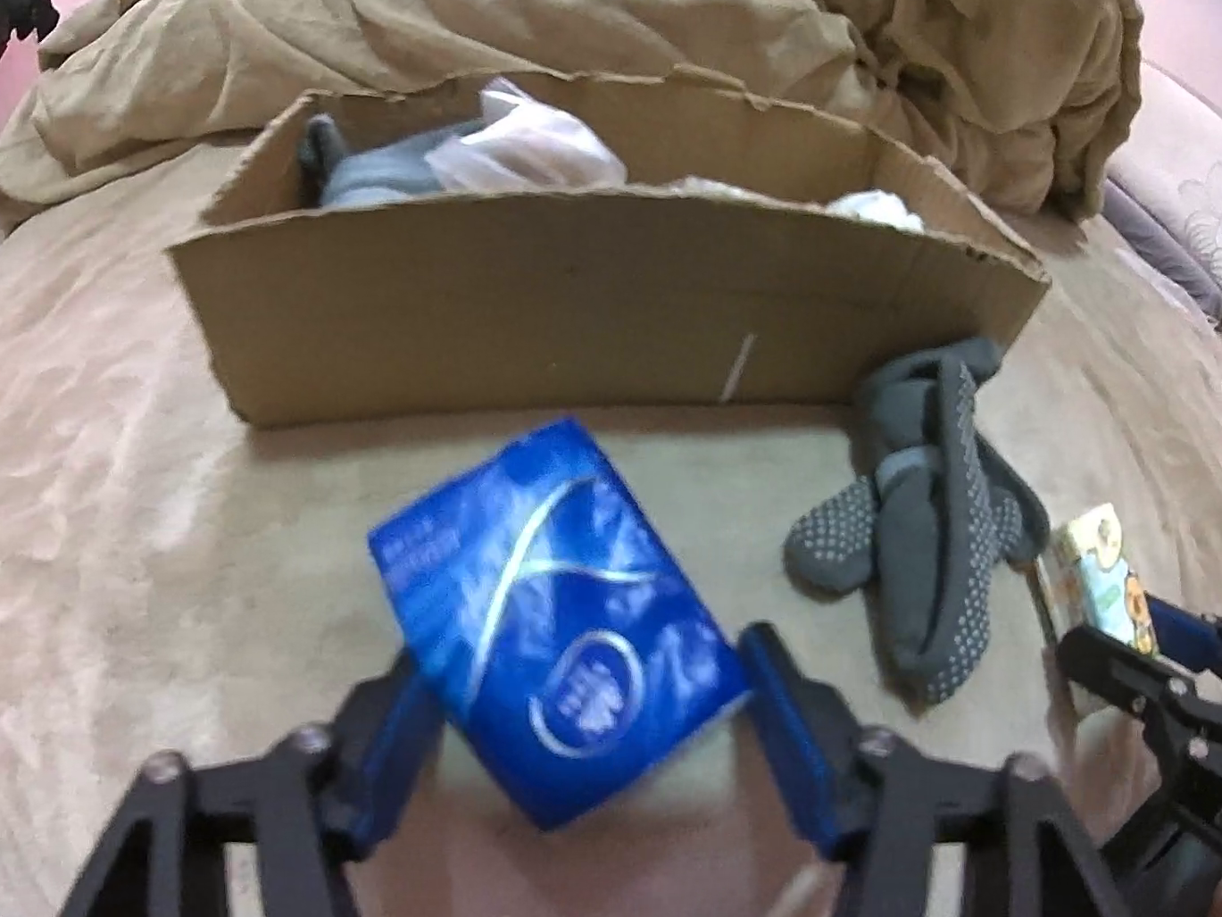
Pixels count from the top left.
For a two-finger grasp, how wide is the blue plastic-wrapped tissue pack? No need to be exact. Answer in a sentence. The blue plastic-wrapped tissue pack is roughly 5 cm across.
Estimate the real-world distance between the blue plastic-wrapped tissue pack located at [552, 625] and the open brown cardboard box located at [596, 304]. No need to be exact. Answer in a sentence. The blue plastic-wrapped tissue pack and the open brown cardboard box sit about 7 cm from each other.
